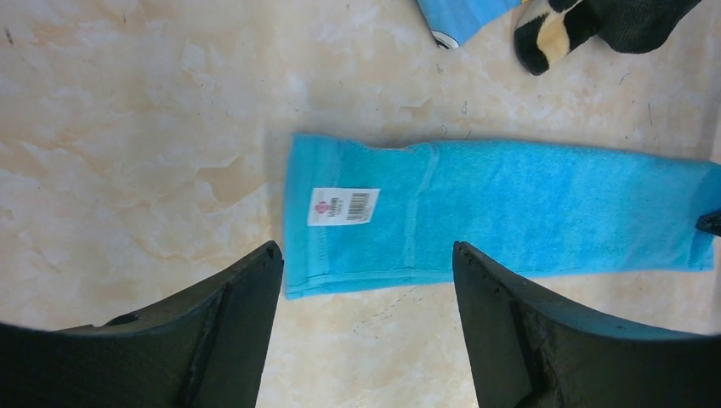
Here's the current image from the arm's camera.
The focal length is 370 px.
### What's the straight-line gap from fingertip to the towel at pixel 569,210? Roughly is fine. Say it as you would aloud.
twenty-eight centimetres

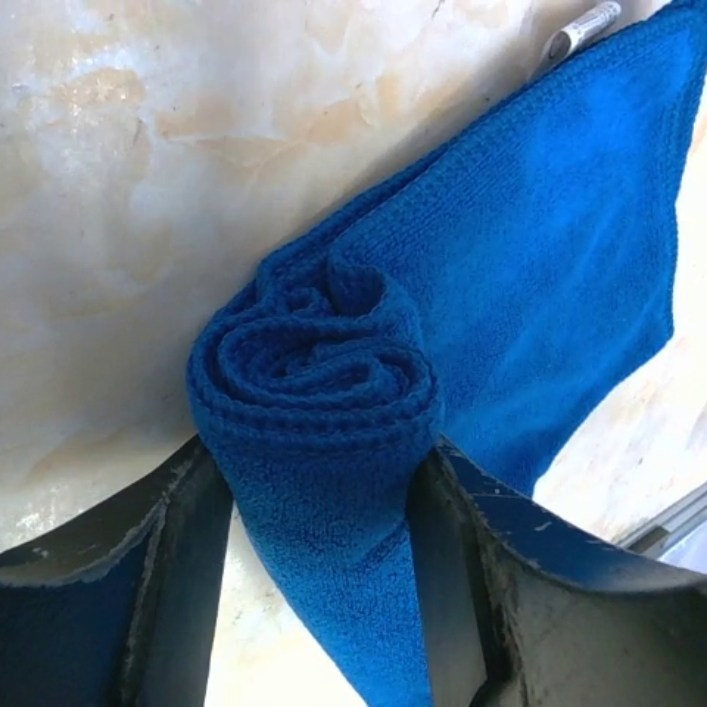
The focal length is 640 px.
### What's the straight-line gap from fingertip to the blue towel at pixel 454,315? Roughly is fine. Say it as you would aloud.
five centimetres

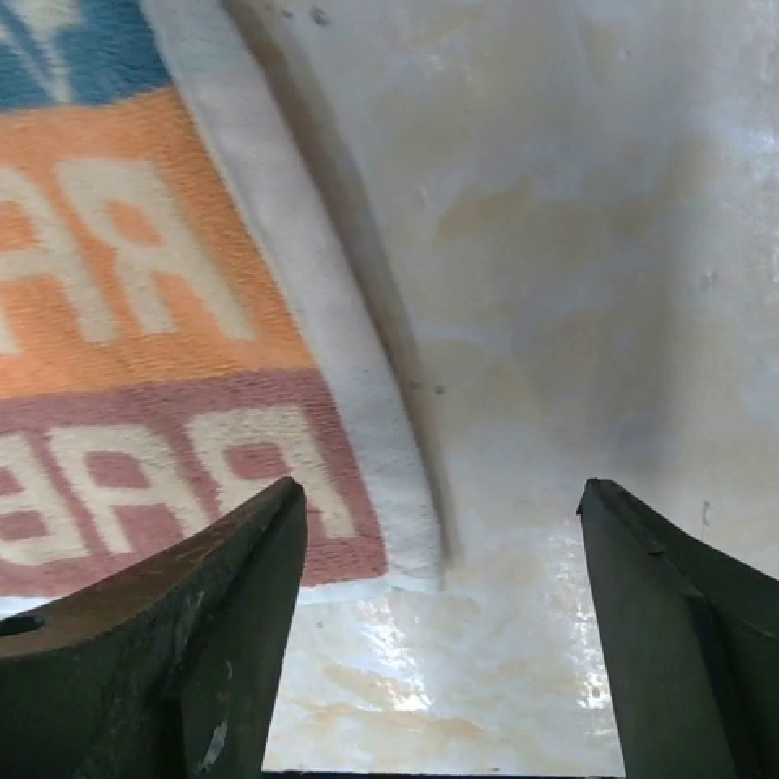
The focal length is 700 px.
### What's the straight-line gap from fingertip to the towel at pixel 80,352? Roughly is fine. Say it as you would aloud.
nine centimetres

